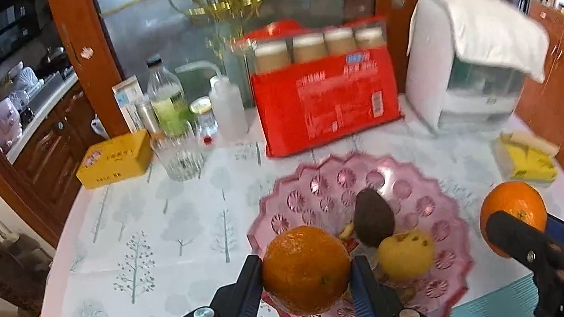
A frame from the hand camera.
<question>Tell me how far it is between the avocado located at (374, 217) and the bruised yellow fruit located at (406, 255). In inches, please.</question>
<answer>2.9 in</answer>
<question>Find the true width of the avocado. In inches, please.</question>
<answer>2.2 in</answer>
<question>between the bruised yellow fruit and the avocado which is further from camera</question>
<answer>the avocado</answer>
